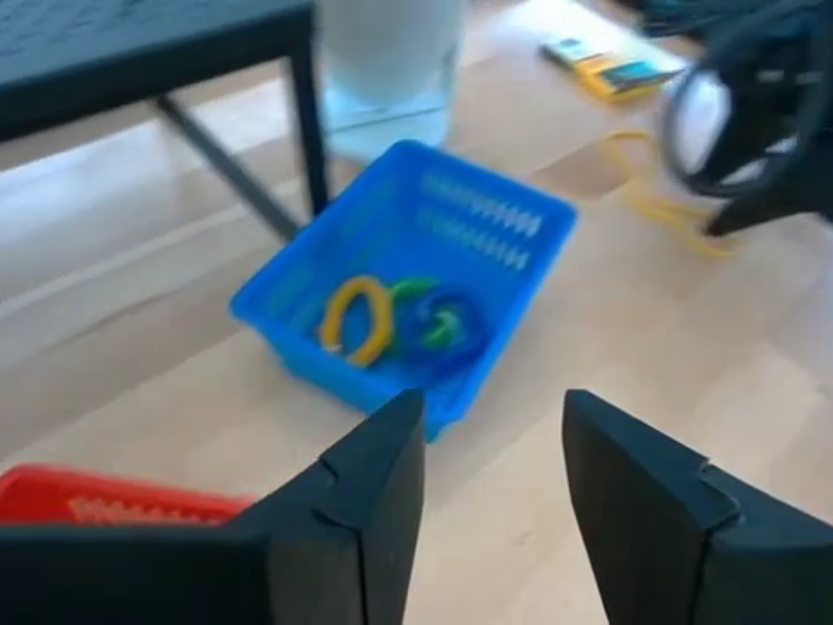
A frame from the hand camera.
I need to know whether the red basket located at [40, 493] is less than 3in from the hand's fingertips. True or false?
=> False
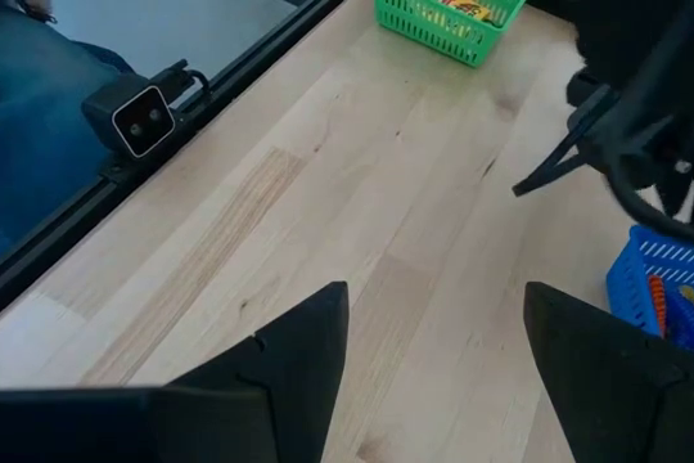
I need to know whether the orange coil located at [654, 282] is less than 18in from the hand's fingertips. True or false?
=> True
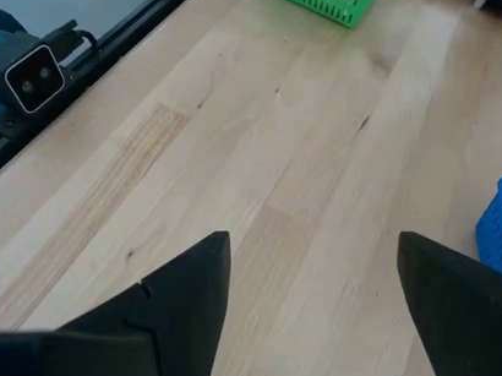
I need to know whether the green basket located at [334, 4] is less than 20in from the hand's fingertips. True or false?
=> True
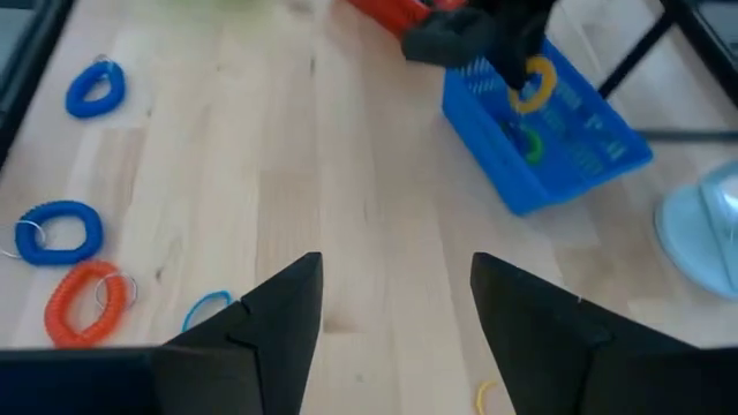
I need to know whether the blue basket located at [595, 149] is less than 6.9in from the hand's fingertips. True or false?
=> False
